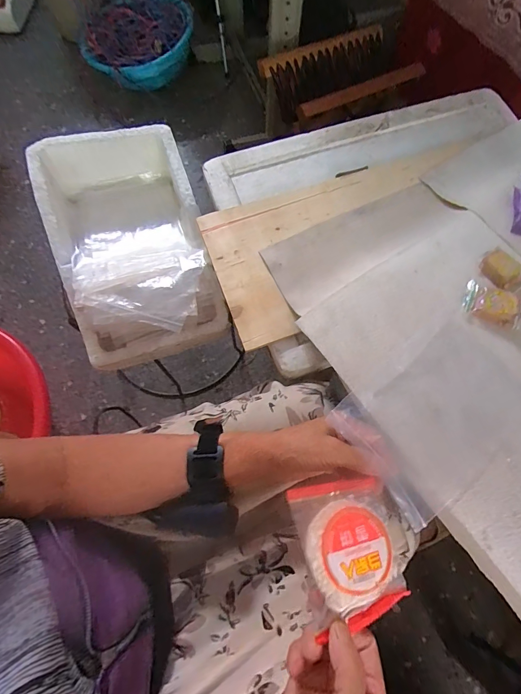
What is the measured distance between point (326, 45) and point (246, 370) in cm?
76.8

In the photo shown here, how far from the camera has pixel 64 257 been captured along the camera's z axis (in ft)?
1.74

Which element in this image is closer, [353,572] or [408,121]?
[353,572]

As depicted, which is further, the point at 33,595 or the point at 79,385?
the point at 79,385

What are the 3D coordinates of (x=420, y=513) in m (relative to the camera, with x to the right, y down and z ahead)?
(0.155, 0.158, 0.339)

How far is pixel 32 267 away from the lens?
944mm

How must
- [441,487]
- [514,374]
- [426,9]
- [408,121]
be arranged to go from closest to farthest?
[441,487]
[514,374]
[408,121]
[426,9]

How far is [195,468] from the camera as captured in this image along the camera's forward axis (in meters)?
0.36

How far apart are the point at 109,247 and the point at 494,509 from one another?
593mm

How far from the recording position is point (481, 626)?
2.325ft

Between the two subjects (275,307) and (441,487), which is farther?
(275,307)

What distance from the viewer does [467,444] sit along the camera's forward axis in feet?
1.18

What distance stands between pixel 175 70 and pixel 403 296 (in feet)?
3.64

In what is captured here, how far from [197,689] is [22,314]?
2.756ft

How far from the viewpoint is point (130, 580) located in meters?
0.37

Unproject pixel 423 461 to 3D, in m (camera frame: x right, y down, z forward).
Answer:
(0.167, 0.115, 0.354)

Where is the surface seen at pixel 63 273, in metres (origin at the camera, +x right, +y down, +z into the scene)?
(-0.278, -0.109, 0.532)

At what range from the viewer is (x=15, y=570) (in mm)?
287

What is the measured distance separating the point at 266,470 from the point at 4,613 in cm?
21.2

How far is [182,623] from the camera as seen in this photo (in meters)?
0.38

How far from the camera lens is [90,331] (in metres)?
0.53

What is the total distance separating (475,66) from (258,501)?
37.23 inches

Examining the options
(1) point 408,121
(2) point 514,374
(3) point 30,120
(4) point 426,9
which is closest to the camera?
(2) point 514,374
